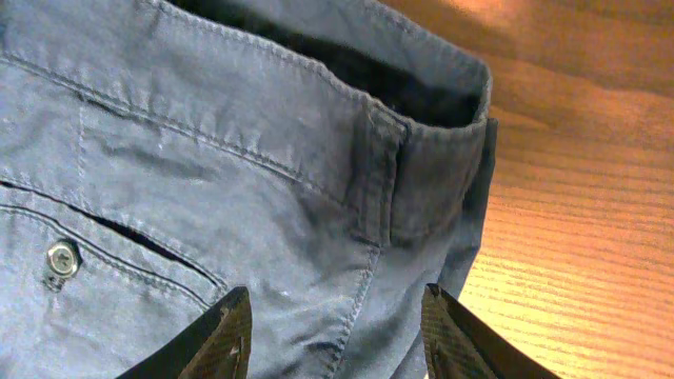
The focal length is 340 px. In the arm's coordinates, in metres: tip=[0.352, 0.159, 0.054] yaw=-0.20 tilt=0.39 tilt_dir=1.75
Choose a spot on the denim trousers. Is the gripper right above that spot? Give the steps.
Denim trousers: pixel (249, 138)
Spot straight below the gripper: (349, 270)
Error right in the image ~ -0.038 m
Error up in the image ~ 0.050 m
Image right, in the arm's axes = (cos(yaw), sin(yaw)) = (cos(-0.20), sin(-0.20)) = (0.980, -0.199)
Image up, in the arm's axes = (-sin(yaw), cos(yaw)) = (0.199, 0.980)
Move = error right * image right + error up * image up = -0.038 * (0.980, -0.199) + 0.050 * (0.199, 0.980) = (-0.027, 0.057) m
New position = tip + move = (0.352, 0.159) + (-0.027, 0.057) = (0.325, 0.216) m
Length of the move = sqrt((-0.027)**2 + 0.057**2) = 0.063 m
Lined up (within 0.02 m)? 0.063 >= 0.02, so no
